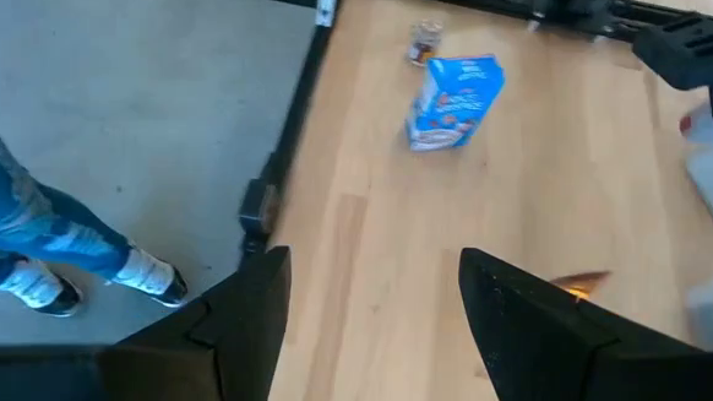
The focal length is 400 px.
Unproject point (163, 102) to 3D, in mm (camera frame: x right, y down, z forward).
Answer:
(-740, -375, 1486)

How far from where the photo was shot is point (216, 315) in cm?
6.6

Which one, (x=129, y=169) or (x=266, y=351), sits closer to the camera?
(x=266, y=351)

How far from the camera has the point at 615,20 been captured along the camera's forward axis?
0.635 meters

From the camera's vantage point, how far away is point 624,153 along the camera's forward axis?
549 millimetres

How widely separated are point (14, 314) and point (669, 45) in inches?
61.21

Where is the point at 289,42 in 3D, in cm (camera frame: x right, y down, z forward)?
(-28.5, -67.2, 167.1)

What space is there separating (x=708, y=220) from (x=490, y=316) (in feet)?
1.968

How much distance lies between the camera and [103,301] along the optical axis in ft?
3.858

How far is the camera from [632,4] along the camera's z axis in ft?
2.136

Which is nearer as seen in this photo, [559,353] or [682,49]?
[559,353]

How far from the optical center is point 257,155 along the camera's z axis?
1.438 meters

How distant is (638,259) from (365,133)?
0.364 metres

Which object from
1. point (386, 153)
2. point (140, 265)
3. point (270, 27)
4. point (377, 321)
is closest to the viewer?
point (377, 321)

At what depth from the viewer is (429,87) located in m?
0.429

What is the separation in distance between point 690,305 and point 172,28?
185.4 cm

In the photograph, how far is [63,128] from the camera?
4.580 feet

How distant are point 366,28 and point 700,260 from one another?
531 millimetres

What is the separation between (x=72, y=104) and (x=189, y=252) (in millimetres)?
759

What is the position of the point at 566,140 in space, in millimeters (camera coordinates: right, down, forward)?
(286, -82, 548)

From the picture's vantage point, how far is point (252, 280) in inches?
3.22

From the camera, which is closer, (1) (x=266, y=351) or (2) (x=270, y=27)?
(1) (x=266, y=351)

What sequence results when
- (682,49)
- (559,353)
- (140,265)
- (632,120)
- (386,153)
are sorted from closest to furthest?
(559,353) < (682,49) < (386,153) < (632,120) < (140,265)
